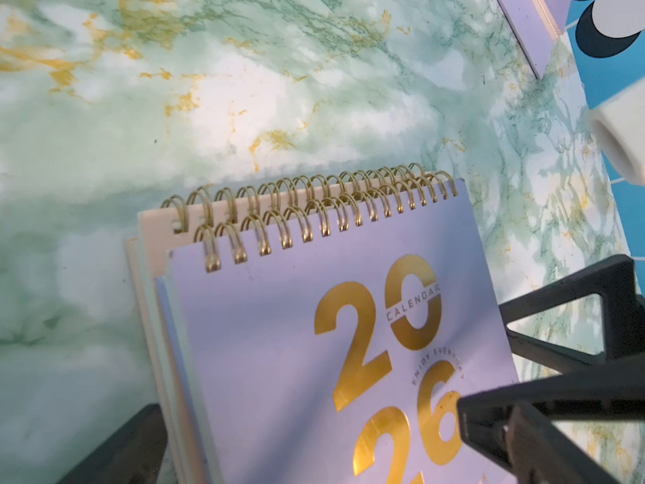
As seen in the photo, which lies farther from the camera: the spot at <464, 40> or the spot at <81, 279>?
the spot at <464, 40>
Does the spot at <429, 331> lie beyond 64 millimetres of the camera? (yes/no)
yes
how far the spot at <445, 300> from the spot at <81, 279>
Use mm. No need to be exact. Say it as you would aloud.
one hundred thirty-nine millimetres
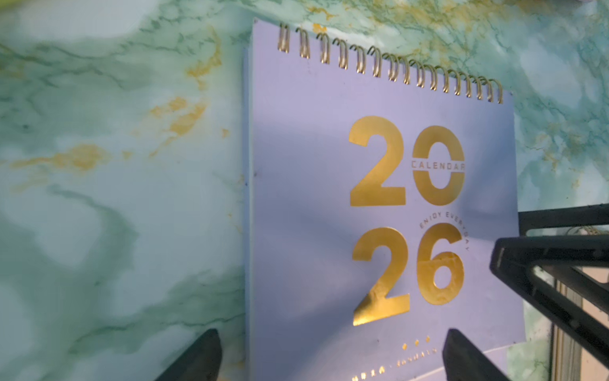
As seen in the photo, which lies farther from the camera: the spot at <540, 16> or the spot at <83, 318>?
the spot at <540, 16>
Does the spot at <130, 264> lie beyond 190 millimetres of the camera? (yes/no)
no
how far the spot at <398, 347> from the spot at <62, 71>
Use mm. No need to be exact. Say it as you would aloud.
one hundred fifty-nine millimetres
